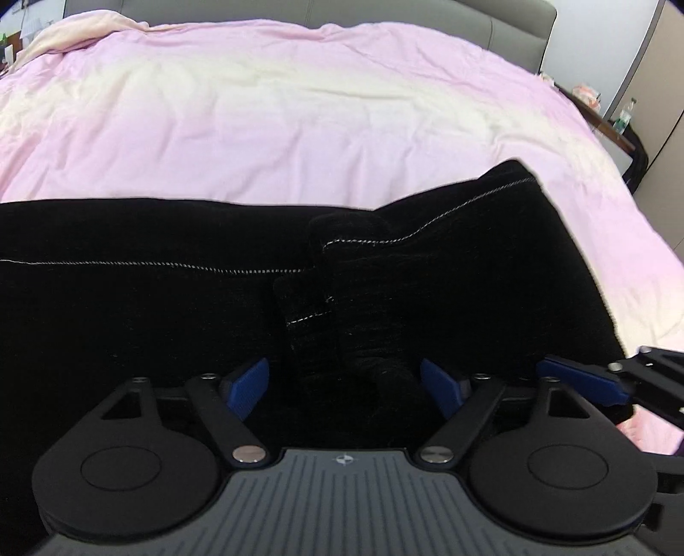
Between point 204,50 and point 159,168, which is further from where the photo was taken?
point 204,50

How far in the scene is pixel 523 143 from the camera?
0.423 metres

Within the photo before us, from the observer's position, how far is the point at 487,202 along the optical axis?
0.182 m

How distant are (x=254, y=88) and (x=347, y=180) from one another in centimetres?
21.2

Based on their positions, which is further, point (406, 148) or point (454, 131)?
point (454, 131)

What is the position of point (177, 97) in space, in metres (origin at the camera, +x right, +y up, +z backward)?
(-0.200, 0.222, -0.300)

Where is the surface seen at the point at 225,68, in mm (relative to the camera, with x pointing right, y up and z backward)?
(-175, 318, -374)

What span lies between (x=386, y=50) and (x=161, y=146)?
57.1 cm

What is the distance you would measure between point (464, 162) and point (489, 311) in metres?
0.239

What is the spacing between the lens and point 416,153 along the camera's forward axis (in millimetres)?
327

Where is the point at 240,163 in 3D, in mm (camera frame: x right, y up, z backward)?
(-89, 103, -256)

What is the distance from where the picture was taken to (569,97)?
2.920 ft

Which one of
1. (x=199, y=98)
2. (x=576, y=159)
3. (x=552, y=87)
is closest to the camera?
(x=199, y=98)

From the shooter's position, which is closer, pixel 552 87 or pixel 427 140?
pixel 427 140

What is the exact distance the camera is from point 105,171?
0.701 feet

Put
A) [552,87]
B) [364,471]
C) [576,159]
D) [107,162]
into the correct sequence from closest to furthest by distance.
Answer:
[364,471]
[107,162]
[576,159]
[552,87]

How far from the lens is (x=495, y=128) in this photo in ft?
1.418

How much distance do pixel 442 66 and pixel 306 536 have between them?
30.32 inches

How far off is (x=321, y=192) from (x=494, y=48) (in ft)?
3.607

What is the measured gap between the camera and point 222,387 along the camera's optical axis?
0.097 metres

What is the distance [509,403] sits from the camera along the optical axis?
84 millimetres

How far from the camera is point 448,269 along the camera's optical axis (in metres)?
0.175

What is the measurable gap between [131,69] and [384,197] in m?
0.468
